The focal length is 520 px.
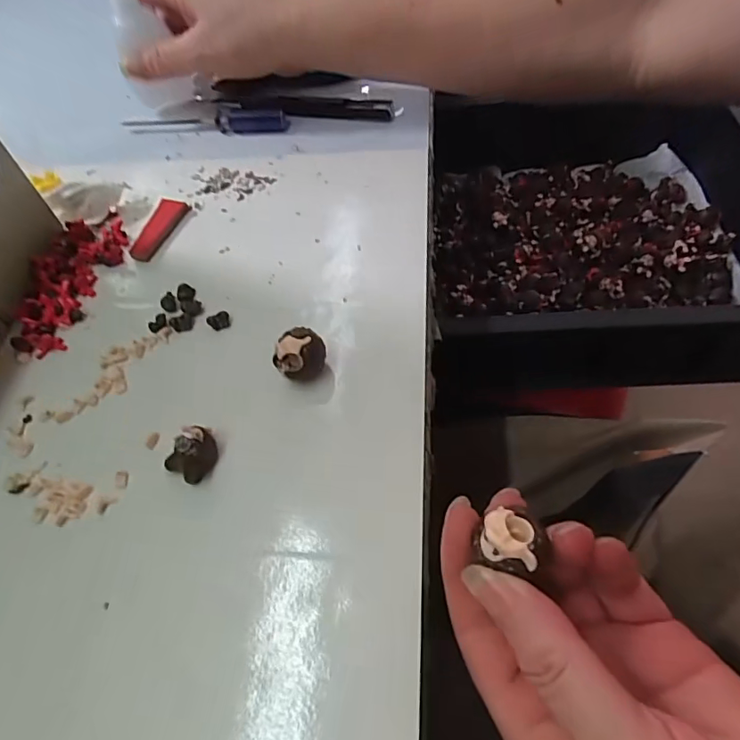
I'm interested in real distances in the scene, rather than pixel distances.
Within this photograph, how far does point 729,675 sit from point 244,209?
32.5cm

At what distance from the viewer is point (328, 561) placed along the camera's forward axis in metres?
0.207

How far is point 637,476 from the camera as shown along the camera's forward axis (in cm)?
32.0

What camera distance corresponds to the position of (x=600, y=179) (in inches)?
29.02

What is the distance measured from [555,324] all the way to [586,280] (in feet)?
0.573

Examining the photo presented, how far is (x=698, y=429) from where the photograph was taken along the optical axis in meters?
0.395

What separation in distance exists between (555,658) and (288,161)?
323mm

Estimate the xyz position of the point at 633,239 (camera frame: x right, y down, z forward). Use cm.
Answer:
(33.2, -16.5, 65.1)

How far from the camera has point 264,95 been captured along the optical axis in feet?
1.293

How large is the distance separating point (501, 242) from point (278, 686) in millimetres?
612

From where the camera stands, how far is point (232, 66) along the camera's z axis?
34.2 cm

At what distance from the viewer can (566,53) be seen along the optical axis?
0.959ft

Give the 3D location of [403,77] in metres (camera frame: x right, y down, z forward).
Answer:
(0.022, -0.191, 0.337)

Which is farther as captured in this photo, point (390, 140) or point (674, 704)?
point (390, 140)

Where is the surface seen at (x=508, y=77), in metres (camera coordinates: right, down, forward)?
(0.085, -0.180, 0.318)

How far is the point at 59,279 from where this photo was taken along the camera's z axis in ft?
0.992

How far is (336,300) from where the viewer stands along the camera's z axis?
28.4 centimetres

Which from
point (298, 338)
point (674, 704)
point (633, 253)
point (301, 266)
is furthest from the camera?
point (633, 253)

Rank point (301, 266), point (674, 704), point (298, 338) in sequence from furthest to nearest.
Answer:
point (301, 266)
point (298, 338)
point (674, 704)

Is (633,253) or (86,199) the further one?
(633,253)

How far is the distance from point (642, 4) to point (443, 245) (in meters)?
0.400

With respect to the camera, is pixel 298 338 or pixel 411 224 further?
pixel 411 224

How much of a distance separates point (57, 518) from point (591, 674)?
8.44 inches
